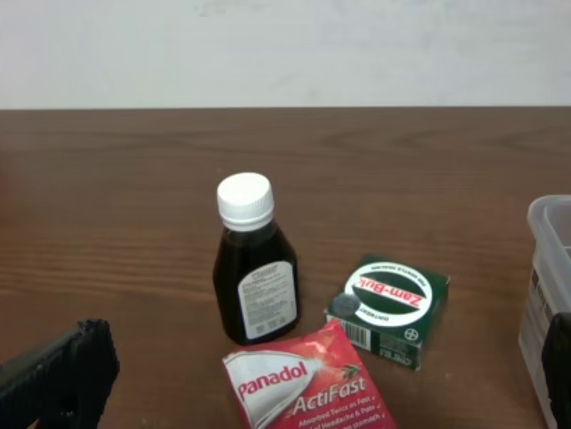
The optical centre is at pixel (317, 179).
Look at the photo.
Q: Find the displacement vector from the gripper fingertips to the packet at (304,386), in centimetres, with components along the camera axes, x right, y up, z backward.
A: [-0.7, -7.0, -13.1]
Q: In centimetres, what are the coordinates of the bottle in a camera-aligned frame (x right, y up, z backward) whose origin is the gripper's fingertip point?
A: [-3.5, -1.7, -16.2]
